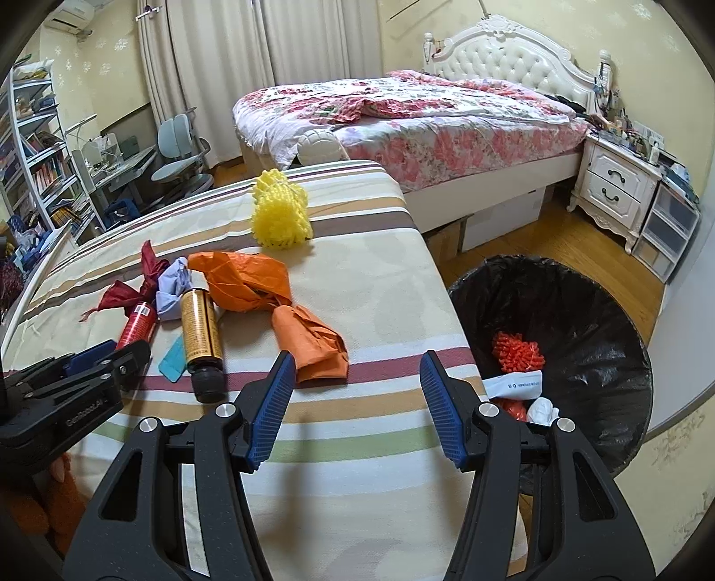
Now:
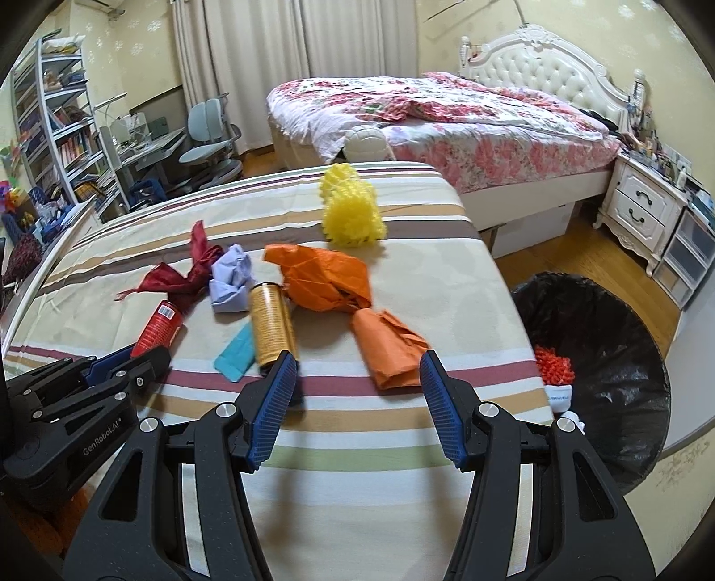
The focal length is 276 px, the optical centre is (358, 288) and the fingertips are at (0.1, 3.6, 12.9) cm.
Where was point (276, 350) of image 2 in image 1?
[198, 348]
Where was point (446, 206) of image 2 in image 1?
[383, 199]
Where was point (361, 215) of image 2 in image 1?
[284, 217]
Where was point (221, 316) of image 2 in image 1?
[166, 324]
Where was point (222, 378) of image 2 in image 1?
[165, 379]
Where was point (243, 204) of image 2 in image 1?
[196, 218]
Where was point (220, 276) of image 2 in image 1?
[164, 287]
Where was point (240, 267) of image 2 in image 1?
[180, 277]
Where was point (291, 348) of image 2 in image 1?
[211, 347]
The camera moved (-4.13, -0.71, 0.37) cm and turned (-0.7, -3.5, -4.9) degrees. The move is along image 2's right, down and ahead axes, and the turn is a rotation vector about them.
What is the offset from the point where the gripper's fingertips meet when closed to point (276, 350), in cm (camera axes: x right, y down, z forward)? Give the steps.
Same point in image 1: (198, 348)
Lens distortion: too large to triangulate
Depth ≈ 13.3 cm
Right of the camera ≈ -4.2 cm
Down from the camera ≈ 3.1 cm
From the fingertips = (right, down, depth) - fingertips = (-4.2, 3.1, 13.3) - (0.1, 3.6, 12.9) = (-4.3, -0.5, 0.4) cm
If I closed now, would that point be between the fingertips? maybe
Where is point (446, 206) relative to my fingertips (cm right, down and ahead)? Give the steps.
Same point in image 1: (383, 199)
Lens distortion: too large to triangulate
Depth ≈ 26.7 cm
Right of the camera ≈ 9.1 cm
Down from the camera ≈ -8.5 cm
From the fingertips = (right, down, depth) - fingertips = (9.1, -8.5, 26.7) - (0.1, 3.6, 12.9) = (9.0, -12.1, 13.8) cm
If I closed now, would that point be between the fingertips? no
